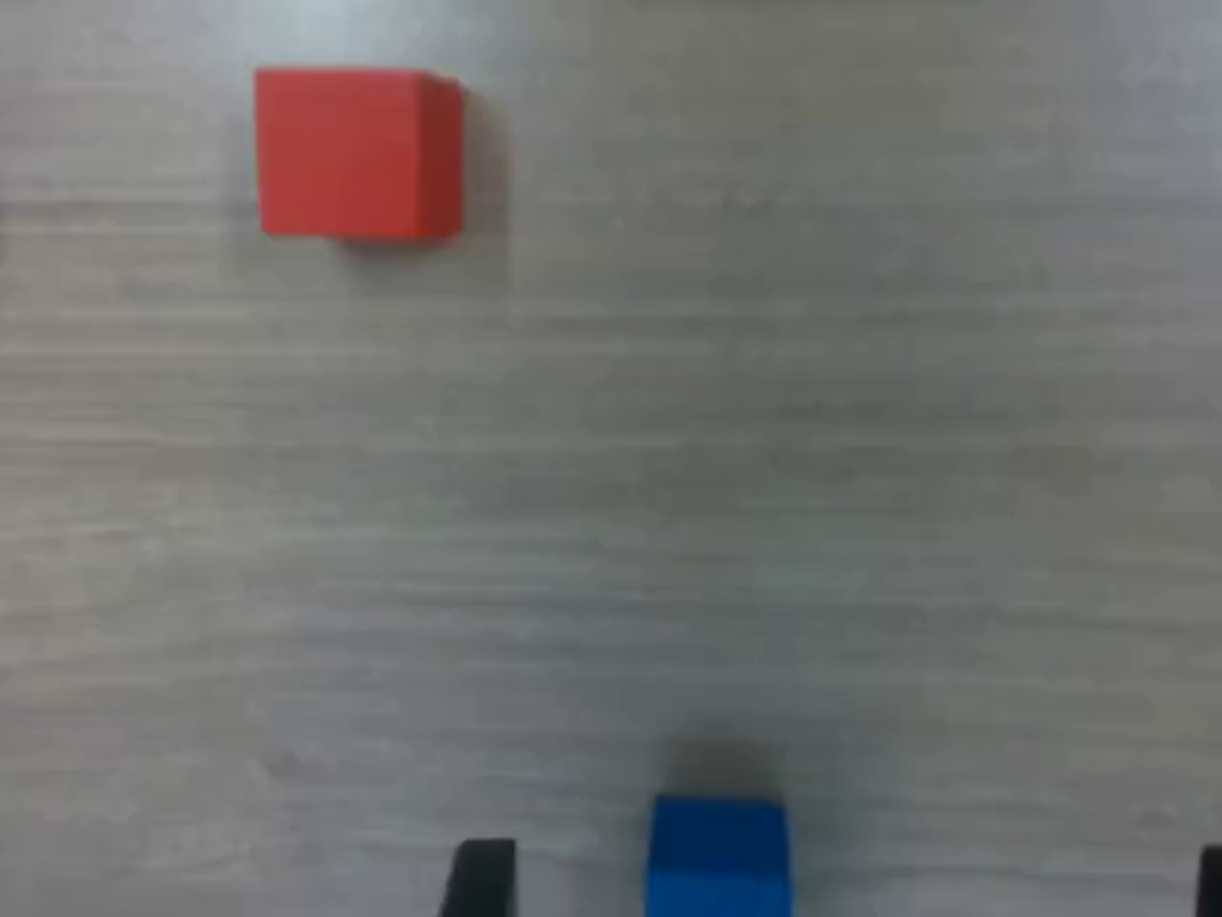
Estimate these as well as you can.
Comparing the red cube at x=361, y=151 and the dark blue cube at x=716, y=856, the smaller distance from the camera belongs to the red cube.
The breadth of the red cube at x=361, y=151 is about 34 mm.
